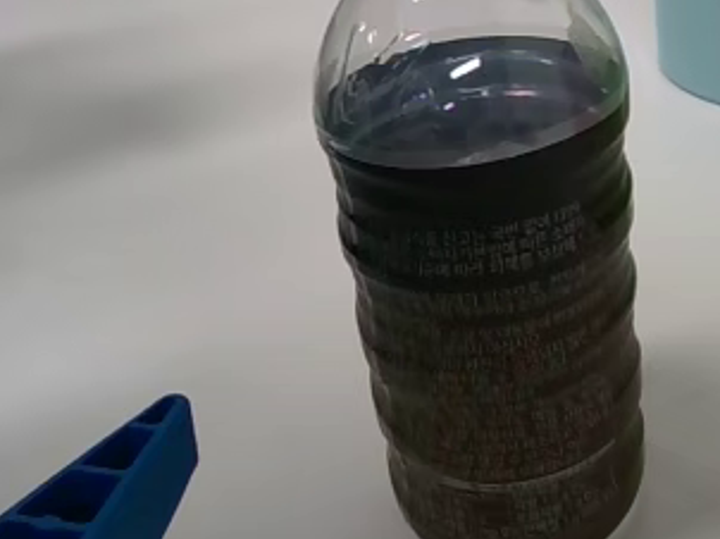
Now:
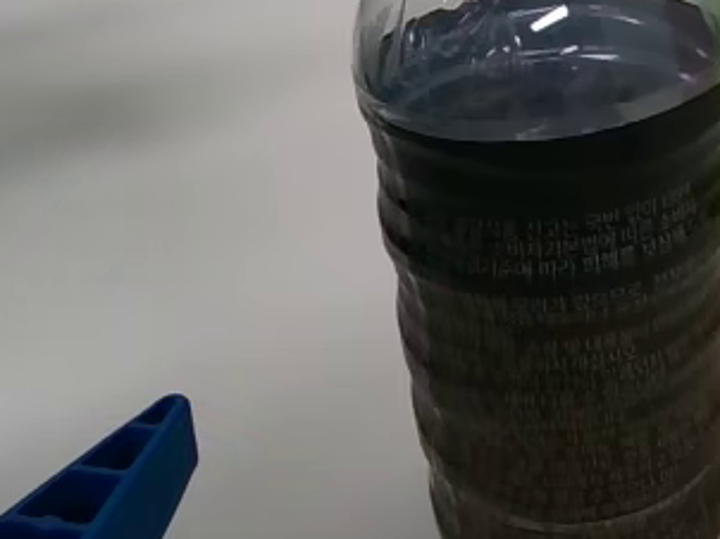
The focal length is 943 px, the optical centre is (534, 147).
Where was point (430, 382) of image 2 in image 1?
[378, 363]
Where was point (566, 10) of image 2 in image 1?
[478, 61]
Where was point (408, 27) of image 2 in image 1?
[349, 79]
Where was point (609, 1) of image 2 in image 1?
[513, 51]
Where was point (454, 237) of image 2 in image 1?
[389, 243]
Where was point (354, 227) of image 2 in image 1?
hidden
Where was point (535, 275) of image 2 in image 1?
[452, 274]
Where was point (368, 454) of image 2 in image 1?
[343, 432]
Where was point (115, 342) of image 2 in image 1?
[131, 334]
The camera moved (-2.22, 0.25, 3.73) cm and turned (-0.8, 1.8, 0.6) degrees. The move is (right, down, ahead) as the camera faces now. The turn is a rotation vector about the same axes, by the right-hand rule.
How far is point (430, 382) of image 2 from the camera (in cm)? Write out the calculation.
In image 1: (378, 363)
Lens distortion: small
Without the rotation = (378, 363) rotated by (0.8, -1.8, -0.6) degrees = (350, 352)
Shift in x = 350 − 430 = -80 px
Pixels from centre = 350 − 534 = -184 px
Depth = (focal length × move right − pixels from centre × move ahead) ÷ shift = (943 × (-2.22) − (-184) × 3.73) ÷ (-80) = (-2093.46 − (-686.32)) ÷ (-80) = -1407.14 ÷ (-80) = 17.6 cm
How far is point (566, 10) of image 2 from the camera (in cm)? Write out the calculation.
In image 1: (478, 61)
Lens distortion: small
Without the rotation = (478, 61) rotated by (0.8, -1.8, -0.6) degrees = (447, 48)
Shift in x = 447 − 566 = -119 px
Pixels from centre = 447 − 534 = -87 px
Depth = (focal length × move right − pixels from centre × move ahead) ÷ shift = (943 × (-2.22) − (-87) × 3.73) ÷ (-119) = (-2093.46 − (-324.51)) ÷ (-119) = -1768.95 ÷ (-119) = 14.9 cm
